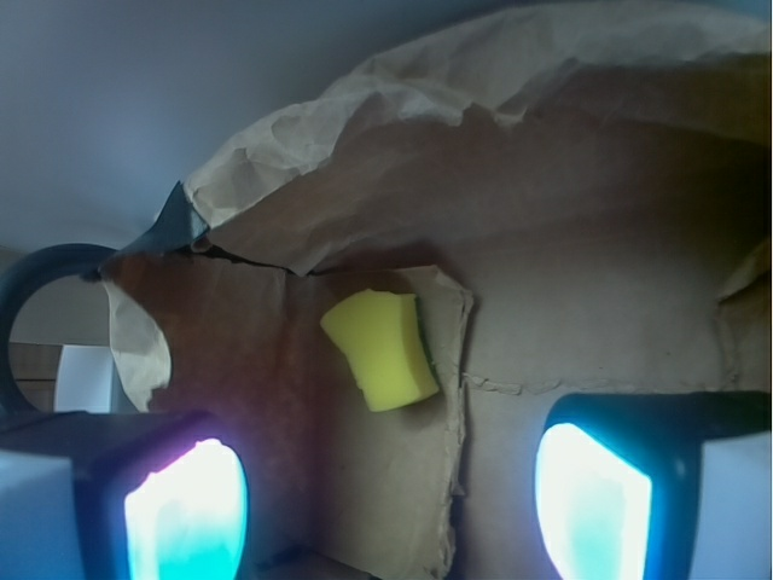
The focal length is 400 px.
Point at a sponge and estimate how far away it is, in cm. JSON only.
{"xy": [371, 325], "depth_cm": 19.9}
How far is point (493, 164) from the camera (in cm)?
17.5
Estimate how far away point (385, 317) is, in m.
0.20
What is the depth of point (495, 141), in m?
0.16
